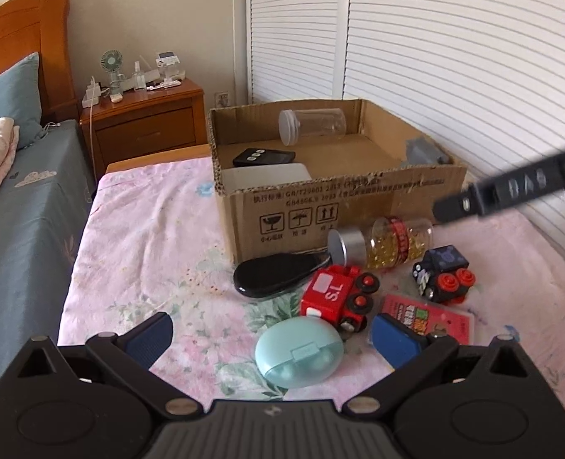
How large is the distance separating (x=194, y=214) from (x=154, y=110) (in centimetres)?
86.2

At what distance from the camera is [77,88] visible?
1.05m

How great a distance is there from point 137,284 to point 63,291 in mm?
361

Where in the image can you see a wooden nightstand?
(143,123)

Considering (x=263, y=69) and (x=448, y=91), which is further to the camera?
(x=263, y=69)

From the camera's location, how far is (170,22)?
1.13 metres

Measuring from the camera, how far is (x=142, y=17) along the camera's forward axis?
104.4 centimetres

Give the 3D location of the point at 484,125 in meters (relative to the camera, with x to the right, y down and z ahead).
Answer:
(0.392, -0.205, 0.482)

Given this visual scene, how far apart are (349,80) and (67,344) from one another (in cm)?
86.9

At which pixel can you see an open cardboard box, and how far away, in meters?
(343,208), 0.262 meters

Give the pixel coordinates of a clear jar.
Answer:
[312, 126]

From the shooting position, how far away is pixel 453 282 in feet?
0.72

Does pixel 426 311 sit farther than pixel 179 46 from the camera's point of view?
No

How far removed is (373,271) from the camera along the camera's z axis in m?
0.27

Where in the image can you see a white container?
(266, 175)

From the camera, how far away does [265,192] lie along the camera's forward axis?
23.0 centimetres

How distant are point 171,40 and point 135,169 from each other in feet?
3.77

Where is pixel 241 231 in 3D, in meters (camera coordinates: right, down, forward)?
(-0.033, 0.002, 0.247)

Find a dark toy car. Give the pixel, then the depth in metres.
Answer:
[444, 269], 0.234 metres

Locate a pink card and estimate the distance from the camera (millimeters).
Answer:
(428,316), 218 millimeters

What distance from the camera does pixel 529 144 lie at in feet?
1.33

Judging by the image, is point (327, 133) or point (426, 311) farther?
point (327, 133)

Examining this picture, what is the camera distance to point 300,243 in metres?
0.27
